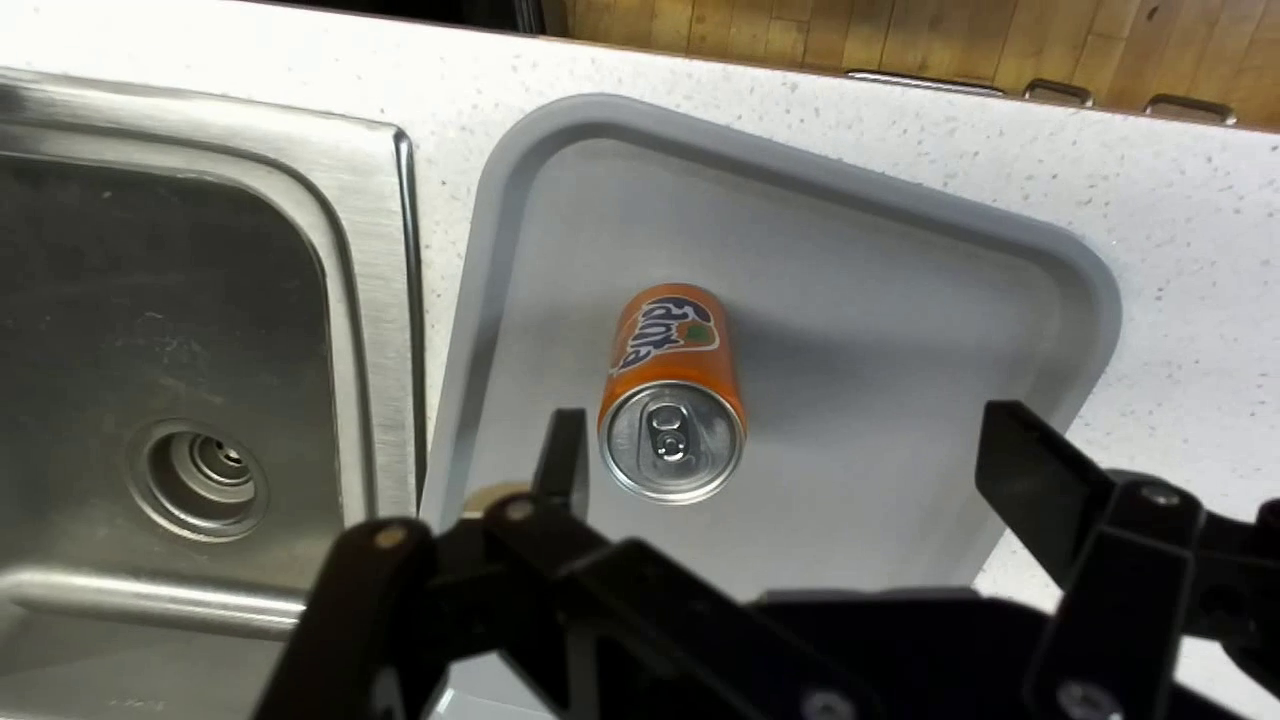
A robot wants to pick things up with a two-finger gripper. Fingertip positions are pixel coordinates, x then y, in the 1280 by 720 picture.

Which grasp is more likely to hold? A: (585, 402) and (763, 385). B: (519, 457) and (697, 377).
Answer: A

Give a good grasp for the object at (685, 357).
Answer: [[579, 403], [765, 404]]

